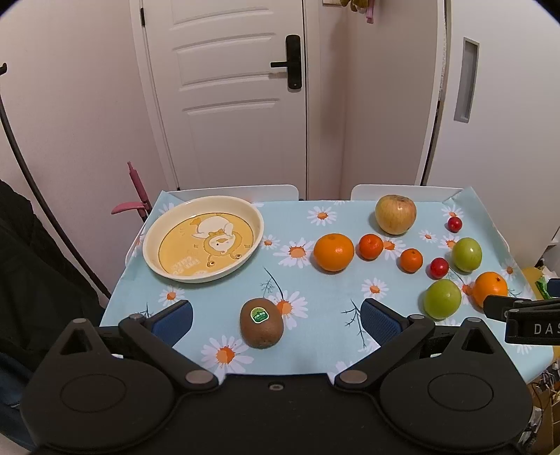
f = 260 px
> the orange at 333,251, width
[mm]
That'd be about 58 mm.
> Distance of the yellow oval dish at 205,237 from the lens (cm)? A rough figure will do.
It's about 44 cm away.
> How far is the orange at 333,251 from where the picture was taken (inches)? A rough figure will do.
Roughly 14 in.
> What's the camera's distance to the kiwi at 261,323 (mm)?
It's about 279 mm away.
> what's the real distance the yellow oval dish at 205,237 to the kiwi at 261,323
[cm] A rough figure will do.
I'd say 21 cm.
